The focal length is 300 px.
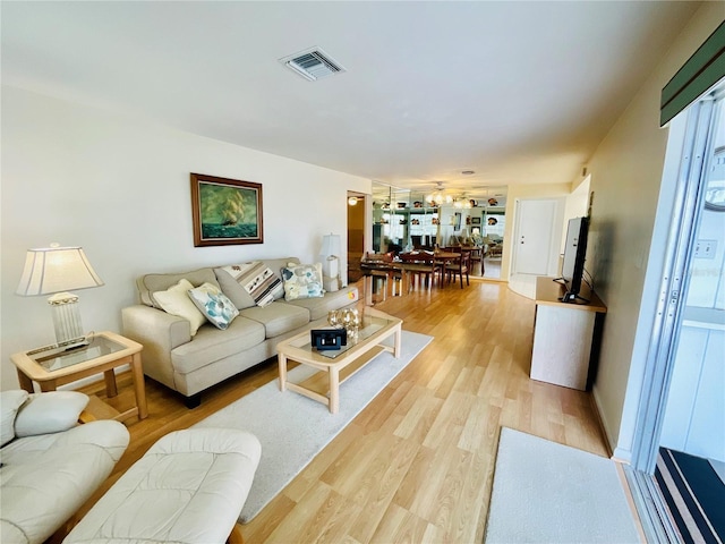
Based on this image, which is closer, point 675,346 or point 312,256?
point 675,346

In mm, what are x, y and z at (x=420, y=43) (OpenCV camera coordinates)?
(303, -1185, 1536)

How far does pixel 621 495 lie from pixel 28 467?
2.70m

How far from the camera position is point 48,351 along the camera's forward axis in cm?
198

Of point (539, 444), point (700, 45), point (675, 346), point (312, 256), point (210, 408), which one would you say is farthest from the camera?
point (312, 256)

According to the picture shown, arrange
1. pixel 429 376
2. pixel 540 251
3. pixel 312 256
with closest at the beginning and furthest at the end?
pixel 429 376 → pixel 312 256 → pixel 540 251

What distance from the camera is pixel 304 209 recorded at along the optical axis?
4.65 m

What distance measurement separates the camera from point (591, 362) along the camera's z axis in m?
2.58

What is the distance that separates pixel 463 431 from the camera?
6.63 ft

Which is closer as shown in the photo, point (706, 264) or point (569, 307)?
point (706, 264)

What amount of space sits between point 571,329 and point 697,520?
4.35 feet

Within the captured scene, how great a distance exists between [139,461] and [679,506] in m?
2.58

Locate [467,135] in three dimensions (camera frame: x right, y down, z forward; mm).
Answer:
(1080, -1407, 3051)

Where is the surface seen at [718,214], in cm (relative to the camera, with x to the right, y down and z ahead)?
(196, -32, 163)

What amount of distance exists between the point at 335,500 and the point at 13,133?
3211 millimetres

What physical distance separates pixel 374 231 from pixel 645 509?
266 inches

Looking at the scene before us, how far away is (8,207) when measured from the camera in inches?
82.5

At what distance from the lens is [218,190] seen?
11.1 feet

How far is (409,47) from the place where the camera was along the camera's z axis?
61.7 inches

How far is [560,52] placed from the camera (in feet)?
5.29

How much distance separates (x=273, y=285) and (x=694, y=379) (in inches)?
138

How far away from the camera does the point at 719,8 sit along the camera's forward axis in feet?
3.77
